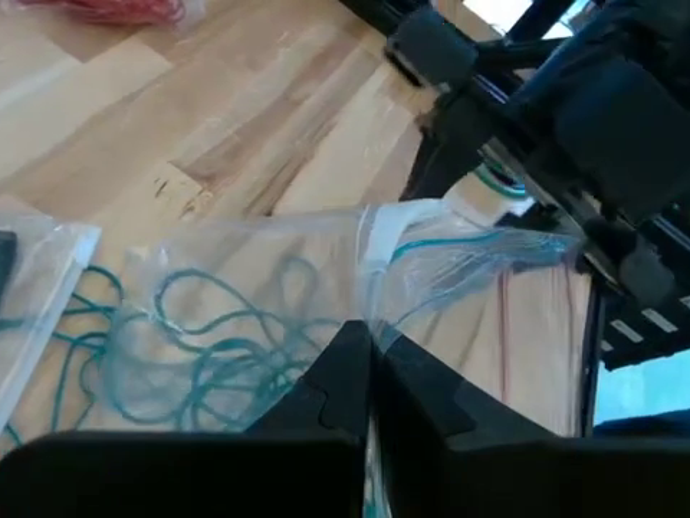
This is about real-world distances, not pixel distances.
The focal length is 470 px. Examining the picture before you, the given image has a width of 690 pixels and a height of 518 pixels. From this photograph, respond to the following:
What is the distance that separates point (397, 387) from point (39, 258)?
0.782 feet

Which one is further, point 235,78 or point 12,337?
point 235,78

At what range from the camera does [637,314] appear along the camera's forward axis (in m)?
0.596

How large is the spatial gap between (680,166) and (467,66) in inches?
3.51

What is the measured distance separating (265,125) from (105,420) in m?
0.242

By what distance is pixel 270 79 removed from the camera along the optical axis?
1.293 ft

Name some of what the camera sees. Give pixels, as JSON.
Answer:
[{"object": "clear plastic bag", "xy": [134, 310]}]

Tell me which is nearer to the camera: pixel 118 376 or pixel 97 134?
pixel 118 376

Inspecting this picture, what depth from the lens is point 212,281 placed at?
28.4 centimetres

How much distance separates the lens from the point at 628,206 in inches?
7.16

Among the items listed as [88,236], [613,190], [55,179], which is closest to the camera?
[613,190]

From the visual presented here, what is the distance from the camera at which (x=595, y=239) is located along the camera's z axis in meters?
0.235

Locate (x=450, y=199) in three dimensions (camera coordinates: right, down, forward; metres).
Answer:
(0.094, -0.054, 0.427)

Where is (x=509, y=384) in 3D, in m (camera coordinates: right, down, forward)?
(0.122, 0.094, 0.354)

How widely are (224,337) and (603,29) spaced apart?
0.242 meters

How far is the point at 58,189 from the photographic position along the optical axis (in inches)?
10.49

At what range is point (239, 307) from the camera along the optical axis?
0.933ft

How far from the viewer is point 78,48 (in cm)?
31.9
